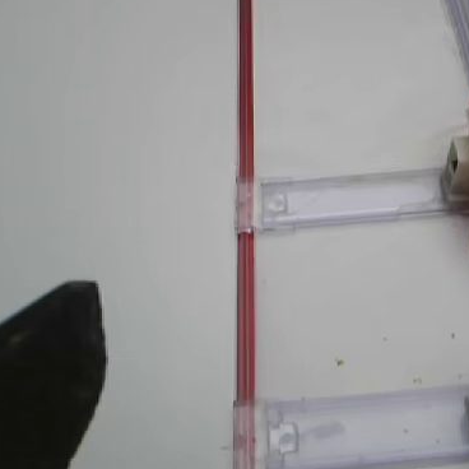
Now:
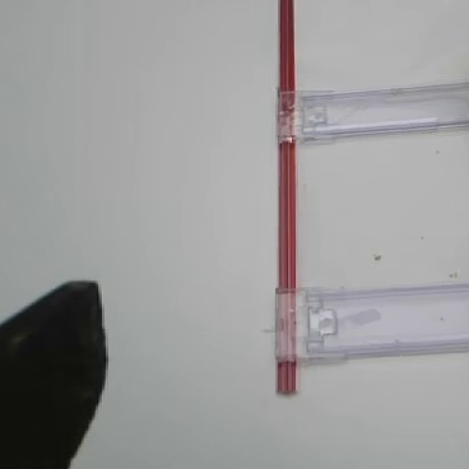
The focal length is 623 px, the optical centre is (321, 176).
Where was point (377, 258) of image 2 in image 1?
[340, 362]
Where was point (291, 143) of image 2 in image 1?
[249, 234]
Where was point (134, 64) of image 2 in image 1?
[85, 147]
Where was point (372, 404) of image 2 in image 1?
out of view
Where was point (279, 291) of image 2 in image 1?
[237, 403]
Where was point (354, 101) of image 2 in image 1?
[315, 188]
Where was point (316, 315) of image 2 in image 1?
[276, 430]
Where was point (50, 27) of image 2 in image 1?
out of view
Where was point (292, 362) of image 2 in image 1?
out of view
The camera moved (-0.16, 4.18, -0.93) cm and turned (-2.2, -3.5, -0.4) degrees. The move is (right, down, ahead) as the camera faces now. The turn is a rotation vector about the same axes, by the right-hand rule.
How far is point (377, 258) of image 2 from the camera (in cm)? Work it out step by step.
In image 1: (340, 362)
Lens distortion: small
With the camera's turn undone = (340, 362) rotated by (2.2, 3.5, 0.4) degrees = (377, 337)
Shift in y = 337 − 258 = 79 px
Pixels from centre = 337 − 176 = 161 px
Depth = (focal length × move down − pixels from centre × move ahead) ÷ shift = (623 × 4.18 − 161 × (-0.93)) ÷ 79 = (2604.14 − (-149.73)) ÷ 79 = 2753.87 ÷ 79 = 34.9 cm
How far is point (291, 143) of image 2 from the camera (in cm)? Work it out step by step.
In image 1: (249, 234)
Lens distortion: small
With the camera's turn undone = (249, 234) rotated by (2.2, 3.5, 0.4) degrees = (287, 209)
Shift in y = 209 − 143 = 66 px
Pixels from centre = 209 − 176 = 33 px
Depth = (focal length × move down − pixels from centre × move ahead) ÷ shift = (623 × 4.18 − 33 × (-0.93)) ÷ 66 = (2604.14 − (-30.69)) ÷ 66 = 2634.83 ÷ 66 = 39.9 cm
